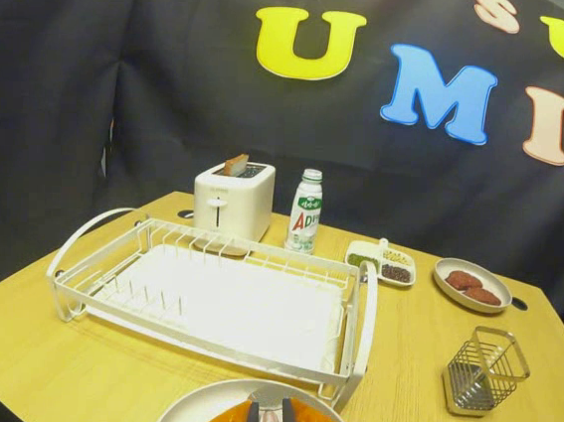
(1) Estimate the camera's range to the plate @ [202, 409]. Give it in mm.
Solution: 250mm.
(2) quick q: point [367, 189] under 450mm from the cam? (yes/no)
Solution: No.
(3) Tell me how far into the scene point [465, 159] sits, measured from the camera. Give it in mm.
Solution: 897mm.
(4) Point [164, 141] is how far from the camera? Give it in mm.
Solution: 956mm.
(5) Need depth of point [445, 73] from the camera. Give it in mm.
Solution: 843mm.
